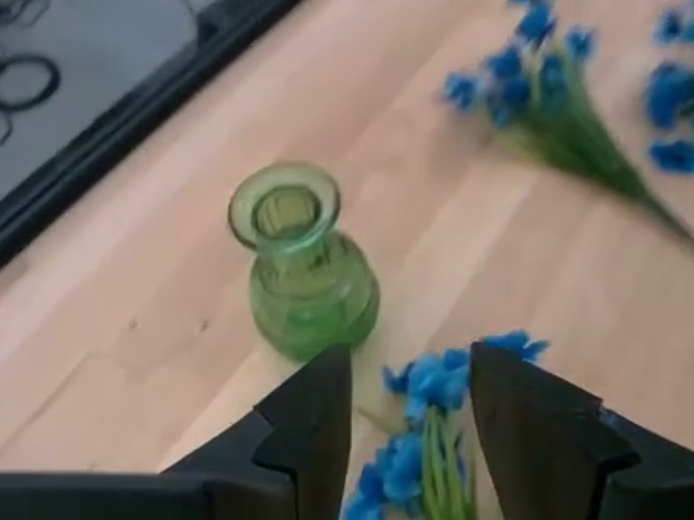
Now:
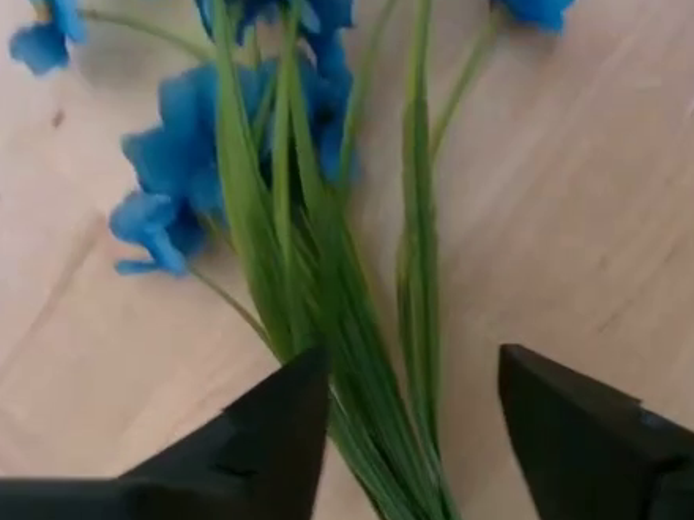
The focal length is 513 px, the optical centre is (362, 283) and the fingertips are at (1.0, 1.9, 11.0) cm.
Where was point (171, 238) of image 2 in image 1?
[377, 516]
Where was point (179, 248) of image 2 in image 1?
out of view
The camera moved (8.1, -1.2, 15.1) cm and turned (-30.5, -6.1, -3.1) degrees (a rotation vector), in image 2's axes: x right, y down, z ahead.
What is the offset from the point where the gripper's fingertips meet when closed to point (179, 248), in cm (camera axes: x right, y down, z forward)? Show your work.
In image 1: out of view, so can't triangulate
Depth by eye ~ 14.0 cm
Right of the camera = (x - centre x) * depth / focal length = (179 - 362) * 14.0 / 513 = -5.0 cm
Down from the camera = (y - centre y) * depth / focal length = (248 - 283) * 14.0 / 513 = -1.0 cm
From the fingertips = (right, down, depth) - fingertips = (-5.0, -1.0, 14.0) - (1.0, 1.9, 11.0) = (-6.0, -2.9, 3.0) cm
If I closed now, would that point be between the fingertips? no
